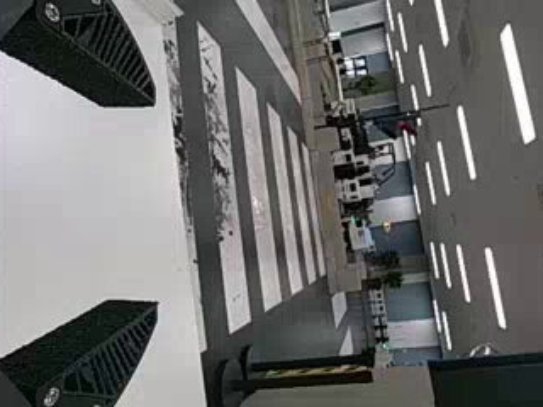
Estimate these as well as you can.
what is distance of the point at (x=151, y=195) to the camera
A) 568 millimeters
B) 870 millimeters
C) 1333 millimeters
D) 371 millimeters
A)
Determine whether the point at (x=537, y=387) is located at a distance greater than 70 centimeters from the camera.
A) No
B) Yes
B)
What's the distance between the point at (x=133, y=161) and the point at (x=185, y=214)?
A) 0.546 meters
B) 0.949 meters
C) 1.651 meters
C)
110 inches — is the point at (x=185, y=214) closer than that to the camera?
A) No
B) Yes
B)
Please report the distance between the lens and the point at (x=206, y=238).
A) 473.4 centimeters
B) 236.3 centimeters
B)
